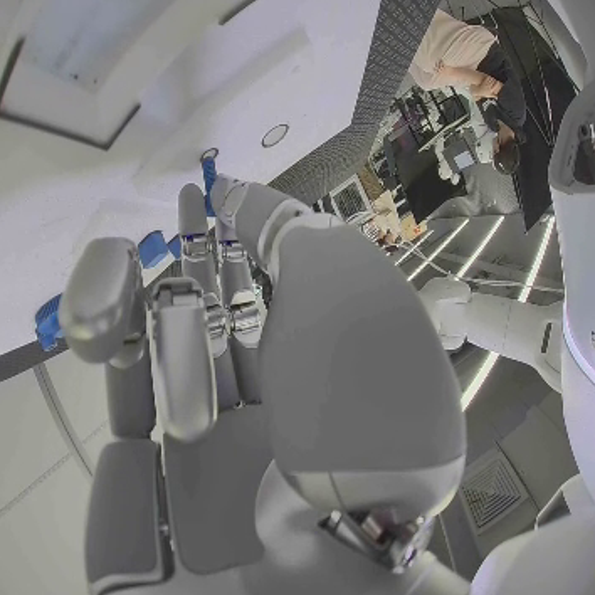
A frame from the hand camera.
* **distance camera to the point at (x=289, y=165):** 9.1 in.
* **the point at (x=234, y=126) z distance from camera:** 4.3 in.
* **the point at (x=308, y=155) camera distance:** 9.7 in.
* **depth of the point at (x=432, y=140):** 71.0 in.
* **nearest pick (the point at (x=328, y=111), the point at (x=316, y=158)):** The point at (x=328, y=111).
* **range the point at (x=316, y=158) to the point at (x=289, y=165):** 2.4 in.
* **the point at (x=200, y=103) camera range:** 3.1 in.
